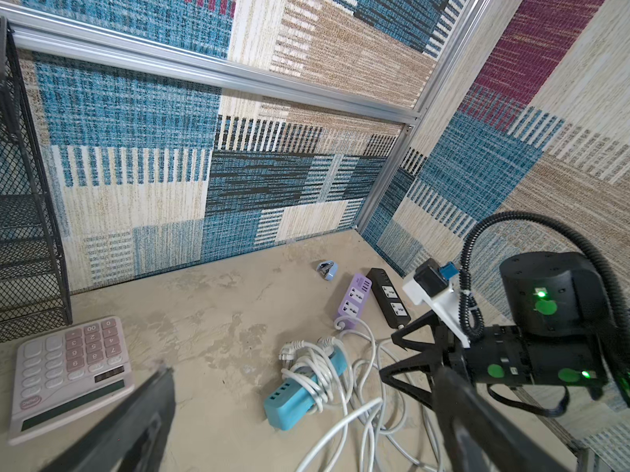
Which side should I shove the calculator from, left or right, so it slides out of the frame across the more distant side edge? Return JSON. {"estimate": "left"}
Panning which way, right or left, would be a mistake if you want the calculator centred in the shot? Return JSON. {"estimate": "right"}
